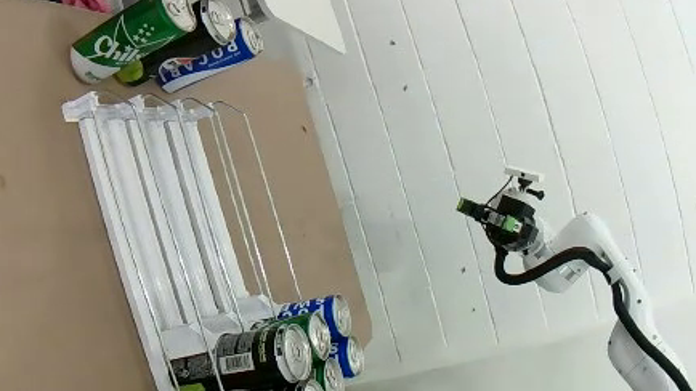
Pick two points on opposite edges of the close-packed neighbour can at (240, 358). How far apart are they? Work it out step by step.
Actual span: about 5.0 cm
Edges: (237, 334), (245, 387)
Span in the image = sqrt((245 - 237)^2 + (387 - 334)^2) = 54 px
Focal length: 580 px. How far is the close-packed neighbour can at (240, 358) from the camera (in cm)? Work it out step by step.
Depth = focal length * actual span / span in the image = 580 * 5.0 / 54 = 53.7 cm
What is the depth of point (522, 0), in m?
1.825
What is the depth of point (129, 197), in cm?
56.9
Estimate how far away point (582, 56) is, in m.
1.807
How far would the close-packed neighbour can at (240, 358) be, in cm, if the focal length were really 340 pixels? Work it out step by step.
Depth = focal length * actual span / span in the image = 340 * 5.0 / 54 = 31.5 cm
